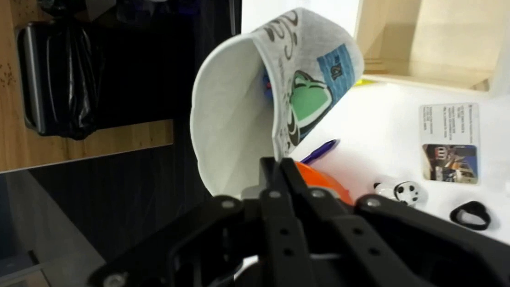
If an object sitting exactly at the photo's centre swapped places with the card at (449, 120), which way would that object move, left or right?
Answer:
right
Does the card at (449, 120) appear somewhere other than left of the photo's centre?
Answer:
yes
